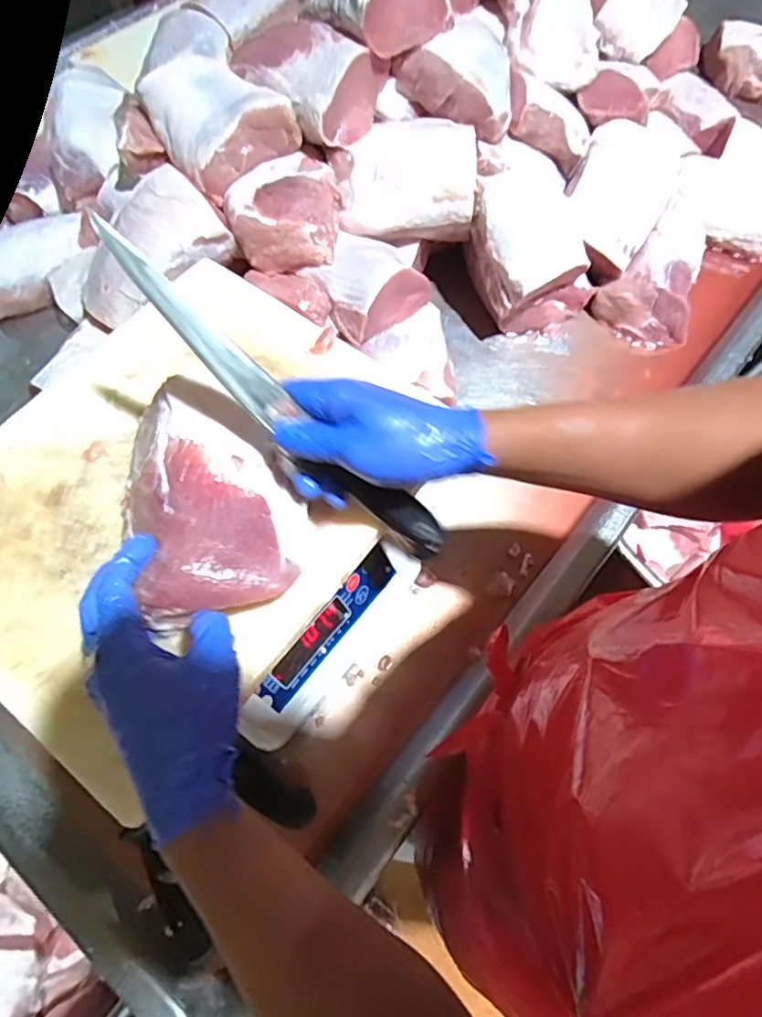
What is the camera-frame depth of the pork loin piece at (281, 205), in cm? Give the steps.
Opposite edges: (284, 156), (284, 273)
Real size across the view ≈ 13.2 cm
Size in pixels = 273 - 156 = 117 px
Focal length ≈ 580 px
Depth = focal length * real size / size in pixels = 580 * 13.2 / 117 = 65.4 cm
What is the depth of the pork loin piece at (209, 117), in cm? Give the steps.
Opposite edges: (176, 56), (249, 171)
Real size across the view ≈ 15.4 cm
Size in pixels = sqrt((249 - 176)^2 + (171 - 56)^2) = 136 px
Depth = focal length * real size / size in pixels = 580 * 15.4 / 136 = 65.7 cm
